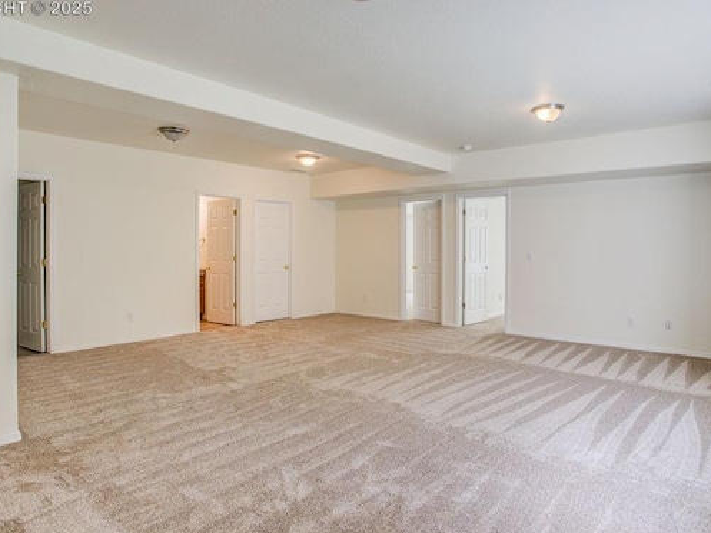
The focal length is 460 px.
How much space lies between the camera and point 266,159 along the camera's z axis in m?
6.73

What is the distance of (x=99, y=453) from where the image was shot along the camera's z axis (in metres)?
2.85

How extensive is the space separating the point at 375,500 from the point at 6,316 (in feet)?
8.20

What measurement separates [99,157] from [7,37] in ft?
10.9

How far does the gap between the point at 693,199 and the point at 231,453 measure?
213 inches

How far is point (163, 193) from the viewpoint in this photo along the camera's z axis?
6.47 metres

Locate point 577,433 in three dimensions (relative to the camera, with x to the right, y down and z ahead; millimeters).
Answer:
(1492, 1126, 3054)

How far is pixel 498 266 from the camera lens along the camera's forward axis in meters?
8.17

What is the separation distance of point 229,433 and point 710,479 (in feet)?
9.34

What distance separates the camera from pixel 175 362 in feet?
16.6

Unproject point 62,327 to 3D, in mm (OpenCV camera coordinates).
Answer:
(-3430, 724, 5593)

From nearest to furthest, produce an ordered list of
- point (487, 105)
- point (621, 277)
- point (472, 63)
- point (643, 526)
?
point (643, 526) → point (472, 63) → point (487, 105) → point (621, 277)

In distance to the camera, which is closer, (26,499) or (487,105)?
(26,499)

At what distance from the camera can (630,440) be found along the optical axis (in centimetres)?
294

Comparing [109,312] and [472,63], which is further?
[109,312]

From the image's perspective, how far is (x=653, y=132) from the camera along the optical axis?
15.5 feet

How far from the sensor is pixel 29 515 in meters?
2.21

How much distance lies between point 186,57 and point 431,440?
3.05 m

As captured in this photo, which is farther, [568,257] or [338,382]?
[568,257]

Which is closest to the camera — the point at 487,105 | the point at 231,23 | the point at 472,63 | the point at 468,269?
the point at 231,23

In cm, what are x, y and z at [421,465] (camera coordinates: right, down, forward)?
(38, 114, 265)

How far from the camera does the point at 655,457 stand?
269 centimetres

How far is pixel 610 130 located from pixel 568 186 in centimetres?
120
